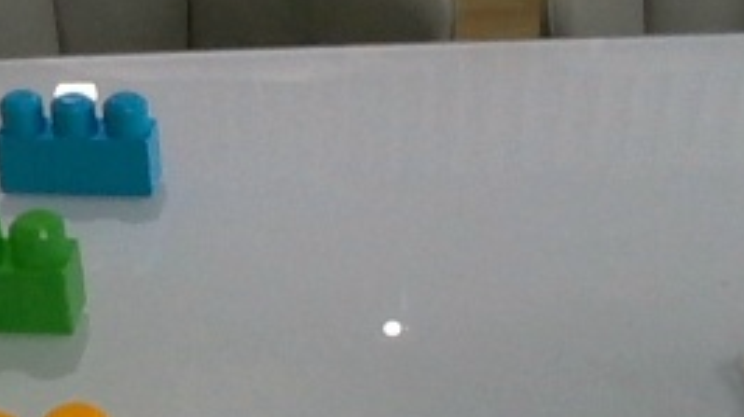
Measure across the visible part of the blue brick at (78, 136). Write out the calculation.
Actual size ≈ 5.9 cm
Edge pixels: (77, 194), (79, 96)
Size in pixels = √((79 - 77)² + (194 - 96)²) = 98 px
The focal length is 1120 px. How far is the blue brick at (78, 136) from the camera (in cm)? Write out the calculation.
Depth = focal length × actual size / size in pixels = 1120 × 5.9 / 98 = 67.4 cm
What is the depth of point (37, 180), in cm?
67.6
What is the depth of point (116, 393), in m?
0.513
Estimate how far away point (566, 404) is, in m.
0.496
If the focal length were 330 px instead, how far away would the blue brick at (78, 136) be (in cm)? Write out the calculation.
Depth = focal length × actual size / size in pixels = 330 × 5.9 / 98 = 19.9 cm
